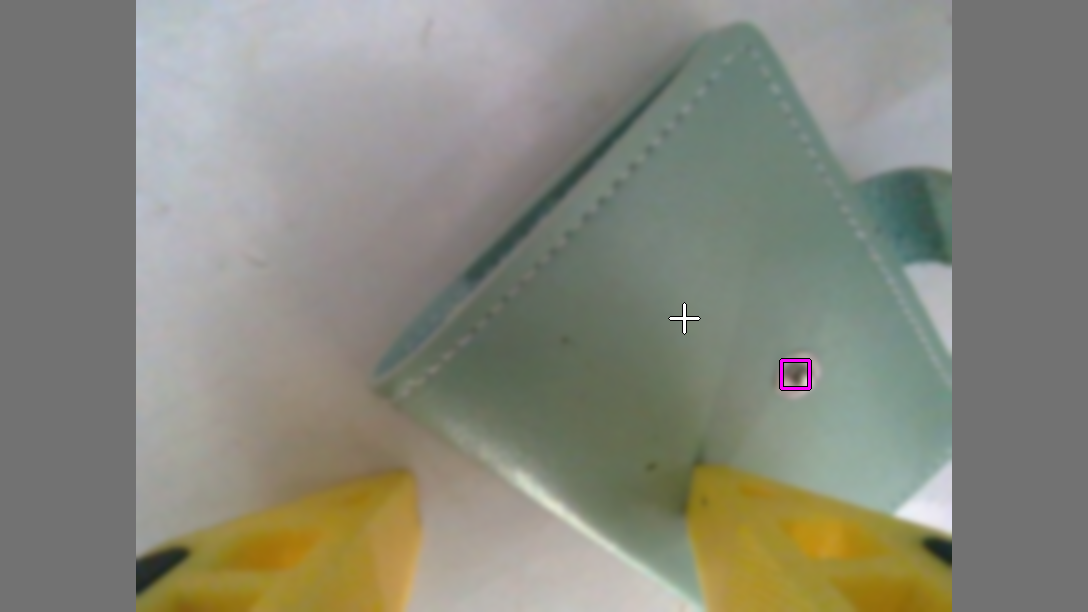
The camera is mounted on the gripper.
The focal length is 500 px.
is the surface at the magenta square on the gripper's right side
yes

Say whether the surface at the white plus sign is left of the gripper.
no

